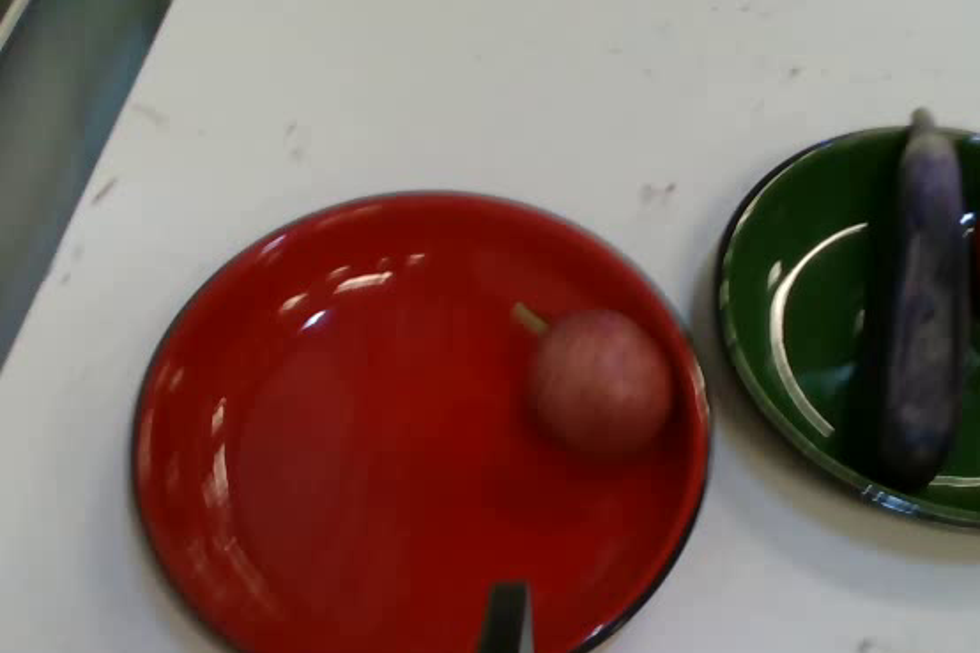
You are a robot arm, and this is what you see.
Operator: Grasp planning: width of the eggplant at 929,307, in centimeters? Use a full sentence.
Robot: Edge to edge, the eggplant at 929,307 spans 3.6 cm.
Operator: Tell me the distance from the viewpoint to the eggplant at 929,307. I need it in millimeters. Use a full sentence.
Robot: The eggplant at 929,307 has a depth from the camera of 489 mm.
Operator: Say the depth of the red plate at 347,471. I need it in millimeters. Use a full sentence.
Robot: From the lens, the red plate at 347,471 is about 479 mm away.
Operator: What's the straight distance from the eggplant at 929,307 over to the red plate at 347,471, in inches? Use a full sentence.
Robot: From the eggplant at 929,307 to the red plate at 347,471 it is 10.8 in.
